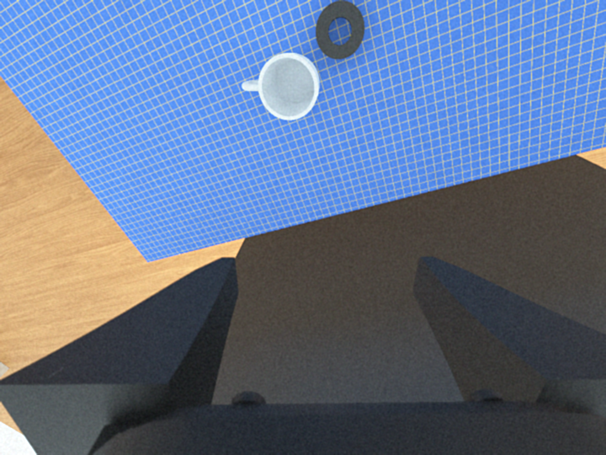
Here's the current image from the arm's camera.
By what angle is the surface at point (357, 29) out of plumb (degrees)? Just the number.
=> 90
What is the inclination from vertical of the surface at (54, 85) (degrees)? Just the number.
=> 90
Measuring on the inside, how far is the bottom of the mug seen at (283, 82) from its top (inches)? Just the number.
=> 2.9
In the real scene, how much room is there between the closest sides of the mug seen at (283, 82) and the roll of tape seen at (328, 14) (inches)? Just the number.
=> 0.8
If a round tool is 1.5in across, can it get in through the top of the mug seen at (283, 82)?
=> Yes
